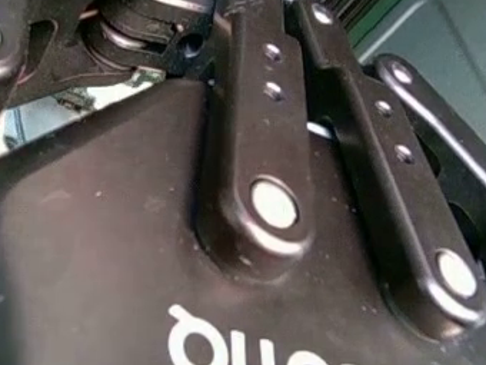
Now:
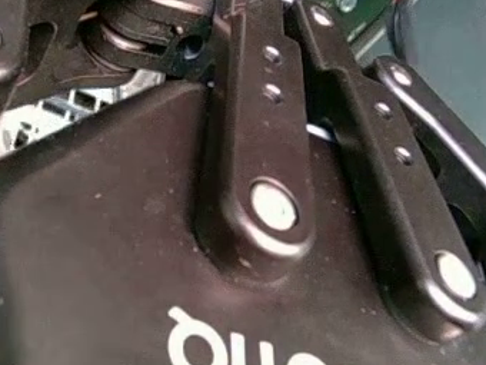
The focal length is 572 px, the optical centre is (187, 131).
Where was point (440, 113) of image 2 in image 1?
on the gripper
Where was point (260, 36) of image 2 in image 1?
on the gripper
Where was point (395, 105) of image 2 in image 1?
on the gripper
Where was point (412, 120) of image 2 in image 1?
on the gripper
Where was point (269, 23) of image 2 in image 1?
on the gripper
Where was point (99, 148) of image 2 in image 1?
on the gripper
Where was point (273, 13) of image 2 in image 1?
on the gripper
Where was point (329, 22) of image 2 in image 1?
on the gripper
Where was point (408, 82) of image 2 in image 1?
on the gripper
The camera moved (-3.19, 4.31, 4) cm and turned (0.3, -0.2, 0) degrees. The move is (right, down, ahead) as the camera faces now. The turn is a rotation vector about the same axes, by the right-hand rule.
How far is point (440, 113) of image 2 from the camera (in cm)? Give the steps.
Match in image 1: it moves with the camera, so can't triangulate
Depth: about 10.7 cm
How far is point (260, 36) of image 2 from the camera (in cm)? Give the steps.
Match in image 1: it moves with the camera, so can't triangulate
Depth: about 9.2 cm
